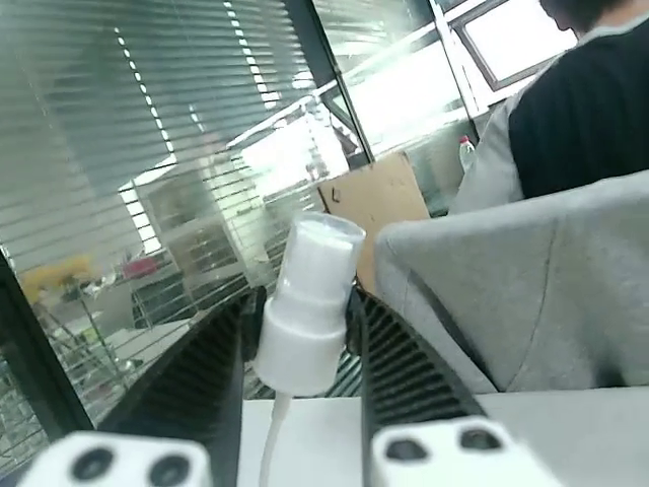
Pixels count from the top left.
Now find how far the spot at pixel (x=577, y=221) is from the spot at pixel (x=383, y=45). (Unit: cm) Reply in plain English.
Answer: Taking depth into account, the spot at pixel (x=383, y=45) and the spot at pixel (x=577, y=221) are 140.6 cm apart.
Where along the depth axis is the spot at pixel (x=545, y=46), counting from the camera (cm)? Reply in plain English.
Answer: The scene depth at the spot at pixel (x=545, y=46) is 190.4 cm.
Let me know how far beyond the spot at pixel (x=383, y=45) the spot at pixel (x=448, y=57) sits along the viewing direction. (Unit: cm) Reply in plain English.
Answer: Seen from the camera, the spot at pixel (x=448, y=57) lies further off than the spot at pixel (x=383, y=45) by about 29.6 cm.
depth from camera for the spot at pixel (x=139, y=257)
(Unit: cm) Reply in plain English.
Answer: The spot at pixel (x=139, y=257) lies at roughly 79.3 cm from the camera.
